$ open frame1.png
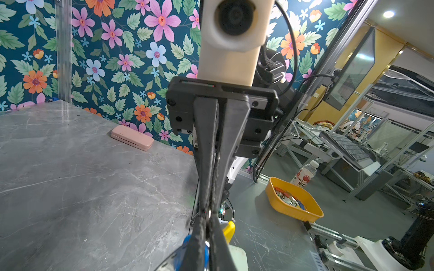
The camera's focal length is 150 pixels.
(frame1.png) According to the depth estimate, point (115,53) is 66 centimeters from the camera.
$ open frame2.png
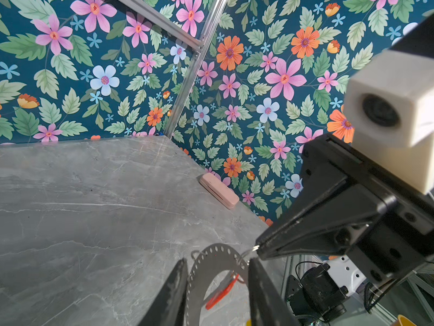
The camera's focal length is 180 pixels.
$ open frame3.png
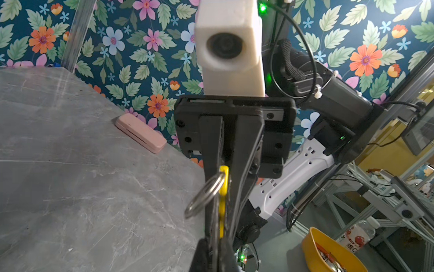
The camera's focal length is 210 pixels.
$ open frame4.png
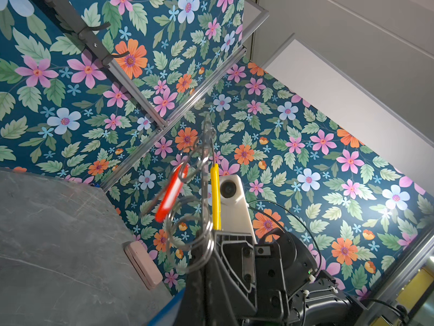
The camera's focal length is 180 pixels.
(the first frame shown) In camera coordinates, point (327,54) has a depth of 58 centimeters.
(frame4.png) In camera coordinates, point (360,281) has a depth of 68 centimeters.
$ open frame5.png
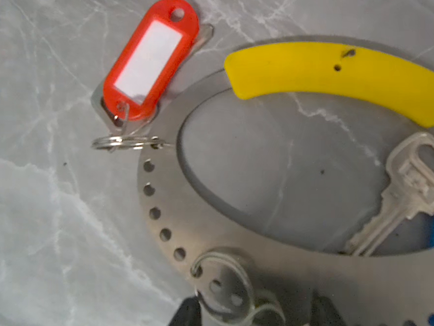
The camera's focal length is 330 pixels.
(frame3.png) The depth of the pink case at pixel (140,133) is 65 centimeters.
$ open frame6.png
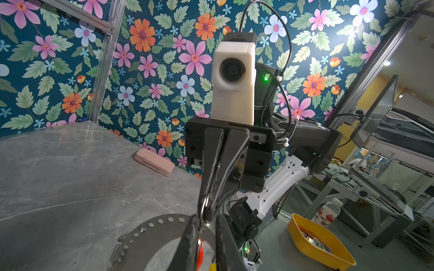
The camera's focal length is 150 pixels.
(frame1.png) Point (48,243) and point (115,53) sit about 65 centimeters from each other.
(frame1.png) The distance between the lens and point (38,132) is 51 centimeters.
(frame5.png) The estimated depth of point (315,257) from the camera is 11 centimeters.
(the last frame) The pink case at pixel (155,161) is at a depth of 64 centimeters.
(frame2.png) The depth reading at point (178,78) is 79 centimeters.
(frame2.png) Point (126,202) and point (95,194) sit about 7 centimeters from each other.
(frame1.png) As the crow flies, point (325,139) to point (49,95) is 112 centimeters.
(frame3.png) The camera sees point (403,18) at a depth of 58 centimeters.
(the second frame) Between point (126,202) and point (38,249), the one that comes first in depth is point (38,249).
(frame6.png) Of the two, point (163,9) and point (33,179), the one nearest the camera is point (33,179).
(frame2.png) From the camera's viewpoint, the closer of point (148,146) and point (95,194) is point (95,194).
